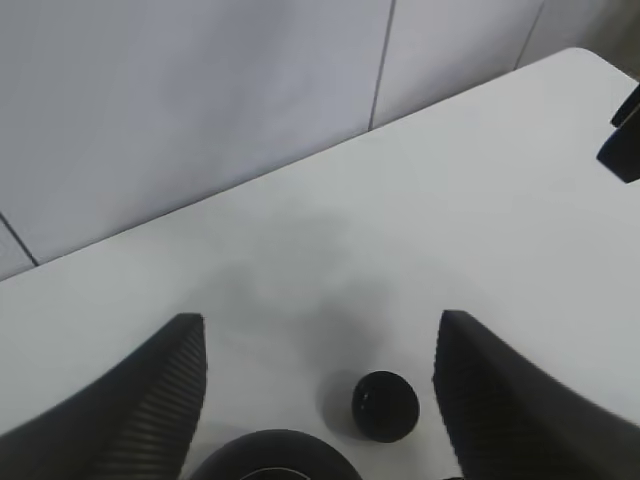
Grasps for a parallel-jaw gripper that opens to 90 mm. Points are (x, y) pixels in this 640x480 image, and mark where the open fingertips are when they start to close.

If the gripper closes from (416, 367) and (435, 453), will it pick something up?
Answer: No

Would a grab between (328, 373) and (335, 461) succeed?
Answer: No

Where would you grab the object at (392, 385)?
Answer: [[341, 388], [426, 435]]

